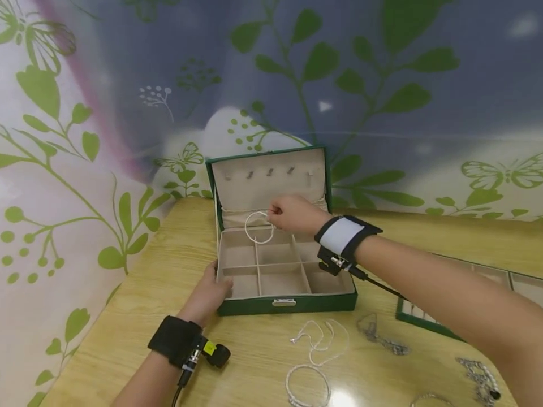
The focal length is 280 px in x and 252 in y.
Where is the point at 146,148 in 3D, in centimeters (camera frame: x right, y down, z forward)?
(-26.4, -13.0, 57.9)

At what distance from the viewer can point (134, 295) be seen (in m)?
0.534

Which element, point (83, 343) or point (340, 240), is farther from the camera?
point (83, 343)

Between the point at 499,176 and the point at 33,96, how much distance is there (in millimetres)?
741

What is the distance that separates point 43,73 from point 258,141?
0.370 m

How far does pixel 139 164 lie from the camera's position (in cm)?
61.3

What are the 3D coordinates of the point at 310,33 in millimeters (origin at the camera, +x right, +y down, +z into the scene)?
(54, -265, 407)

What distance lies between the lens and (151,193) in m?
0.615

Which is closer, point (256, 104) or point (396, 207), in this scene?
point (256, 104)

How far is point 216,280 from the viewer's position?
1.575ft

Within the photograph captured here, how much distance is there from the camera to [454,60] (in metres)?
0.407

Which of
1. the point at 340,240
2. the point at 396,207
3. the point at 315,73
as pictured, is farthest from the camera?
the point at 396,207

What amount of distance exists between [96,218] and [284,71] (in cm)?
41.7

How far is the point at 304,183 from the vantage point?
0.566 metres

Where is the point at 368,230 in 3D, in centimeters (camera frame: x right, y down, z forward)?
(12.2, 3.8, 37.7)

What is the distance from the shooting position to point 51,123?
41.3 centimetres

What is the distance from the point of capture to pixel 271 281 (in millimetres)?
531

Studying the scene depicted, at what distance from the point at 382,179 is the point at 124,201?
506 mm

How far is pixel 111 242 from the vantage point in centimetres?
49.9

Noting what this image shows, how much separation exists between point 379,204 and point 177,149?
1.472 feet

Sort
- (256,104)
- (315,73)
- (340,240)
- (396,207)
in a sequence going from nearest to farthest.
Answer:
(340,240) → (315,73) → (256,104) → (396,207)

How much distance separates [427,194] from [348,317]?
29.7cm

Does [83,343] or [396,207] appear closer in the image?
[83,343]
